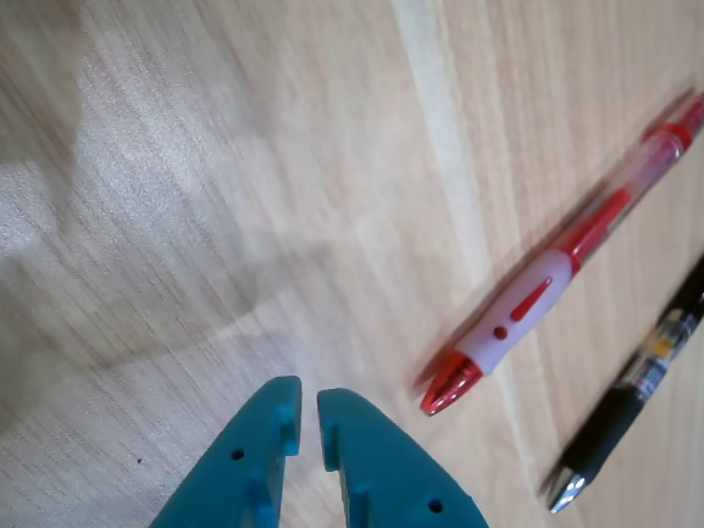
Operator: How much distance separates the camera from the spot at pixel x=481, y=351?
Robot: Approx. 18.5 cm.
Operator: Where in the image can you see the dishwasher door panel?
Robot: I can't find the dishwasher door panel in this picture.
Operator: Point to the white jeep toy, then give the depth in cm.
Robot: This photo doesn't show any white jeep toy.
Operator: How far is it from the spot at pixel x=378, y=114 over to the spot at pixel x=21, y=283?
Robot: Approx. 11.9 cm.
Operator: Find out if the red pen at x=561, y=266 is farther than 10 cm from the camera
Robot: Yes.
